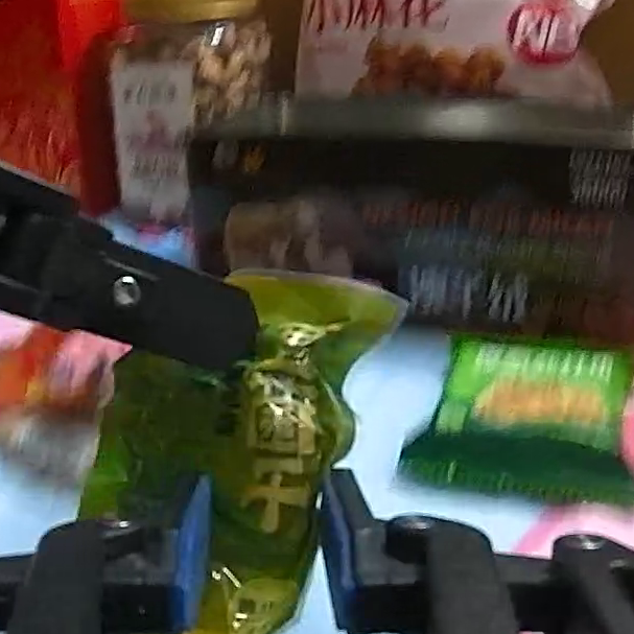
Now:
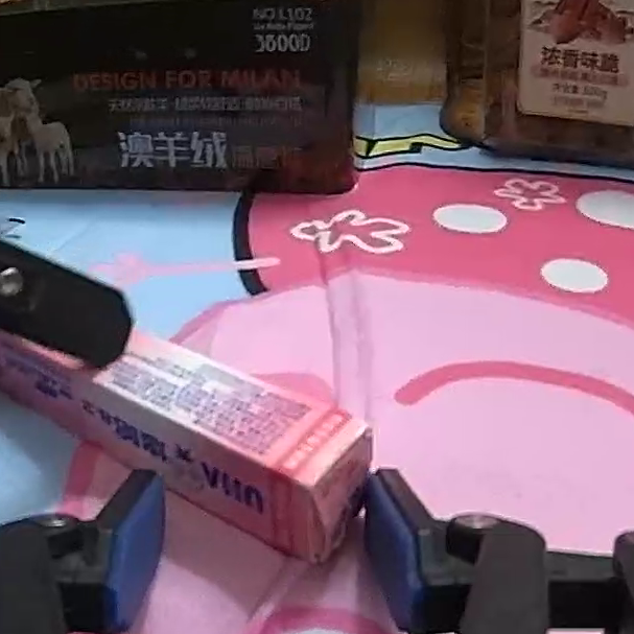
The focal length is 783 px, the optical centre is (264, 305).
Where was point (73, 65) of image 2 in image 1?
[364, 193]
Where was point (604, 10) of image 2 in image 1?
out of view
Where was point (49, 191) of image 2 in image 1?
hidden
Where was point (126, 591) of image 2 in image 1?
on the gripper
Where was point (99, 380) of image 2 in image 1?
hidden
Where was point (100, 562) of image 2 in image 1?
on the gripper
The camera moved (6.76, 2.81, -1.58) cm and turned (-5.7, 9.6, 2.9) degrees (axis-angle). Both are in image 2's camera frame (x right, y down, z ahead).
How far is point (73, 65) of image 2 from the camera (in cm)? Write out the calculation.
Match in image 1: (364, 193)
Lens distortion: too large to triangulate
Depth ≈ 32.0 cm
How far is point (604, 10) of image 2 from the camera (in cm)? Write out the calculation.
Match in image 1: out of view, so can't triangulate
Depth ≈ 30.6 cm
